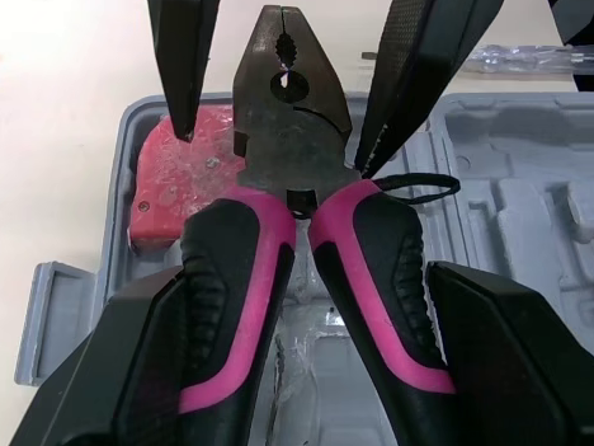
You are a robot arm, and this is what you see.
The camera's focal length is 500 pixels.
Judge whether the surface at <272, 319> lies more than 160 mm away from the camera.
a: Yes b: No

b: No

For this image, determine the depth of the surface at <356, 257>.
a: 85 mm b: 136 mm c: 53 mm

a: 85 mm

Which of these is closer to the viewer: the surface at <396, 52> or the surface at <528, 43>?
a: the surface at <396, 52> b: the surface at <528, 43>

a: the surface at <396, 52>

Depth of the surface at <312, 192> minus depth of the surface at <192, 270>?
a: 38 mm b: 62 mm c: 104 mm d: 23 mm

d: 23 mm

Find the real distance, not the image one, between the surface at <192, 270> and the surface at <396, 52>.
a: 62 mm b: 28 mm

a: 62 mm

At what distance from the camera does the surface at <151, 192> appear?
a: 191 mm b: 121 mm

a: 191 mm

